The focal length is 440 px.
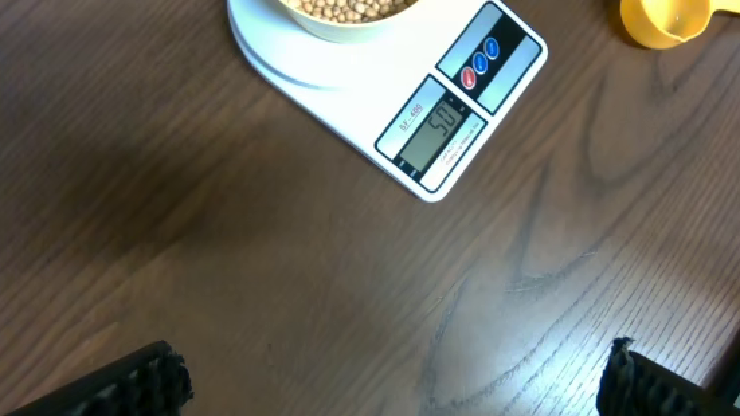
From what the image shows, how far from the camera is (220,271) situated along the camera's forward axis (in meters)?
0.31

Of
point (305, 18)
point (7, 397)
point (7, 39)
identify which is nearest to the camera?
point (305, 18)

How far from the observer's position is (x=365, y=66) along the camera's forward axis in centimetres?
30.0

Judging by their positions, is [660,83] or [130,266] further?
[660,83]

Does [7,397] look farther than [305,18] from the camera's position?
Yes

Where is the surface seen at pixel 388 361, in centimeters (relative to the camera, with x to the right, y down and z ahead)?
(1.4, 10.9, 30.7)

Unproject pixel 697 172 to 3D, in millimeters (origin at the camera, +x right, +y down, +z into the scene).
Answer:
(258, -28, 326)

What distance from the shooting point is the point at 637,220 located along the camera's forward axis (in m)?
0.32

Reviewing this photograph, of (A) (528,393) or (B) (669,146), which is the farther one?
(B) (669,146)

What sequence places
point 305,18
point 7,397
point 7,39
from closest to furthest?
point 305,18 < point 7,397 < point 7,39

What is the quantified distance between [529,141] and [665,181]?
0.11m

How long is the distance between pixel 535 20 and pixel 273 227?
258 mm

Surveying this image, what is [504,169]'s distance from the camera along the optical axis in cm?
32.5

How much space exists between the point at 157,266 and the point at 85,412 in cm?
26.6

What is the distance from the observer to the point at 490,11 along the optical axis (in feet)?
1.04

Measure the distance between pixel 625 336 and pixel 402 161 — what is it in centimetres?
21.1

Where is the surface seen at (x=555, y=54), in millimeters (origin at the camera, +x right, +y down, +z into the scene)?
(146, -121, 336)

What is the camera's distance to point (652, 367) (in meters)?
0.08

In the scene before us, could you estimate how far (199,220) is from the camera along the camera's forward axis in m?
0.32

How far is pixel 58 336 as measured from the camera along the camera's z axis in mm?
308

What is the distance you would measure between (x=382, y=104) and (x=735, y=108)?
0.29 m

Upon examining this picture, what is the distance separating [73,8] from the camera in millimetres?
337

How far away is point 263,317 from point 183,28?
0.22m
